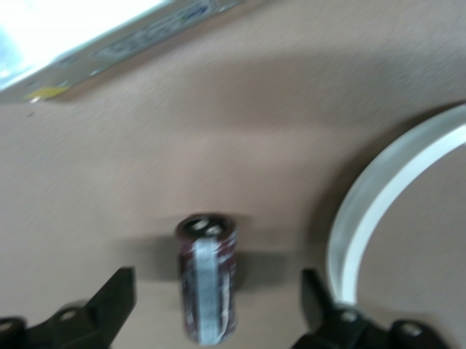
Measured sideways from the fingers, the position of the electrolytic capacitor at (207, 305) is 0.3 cm to the left.
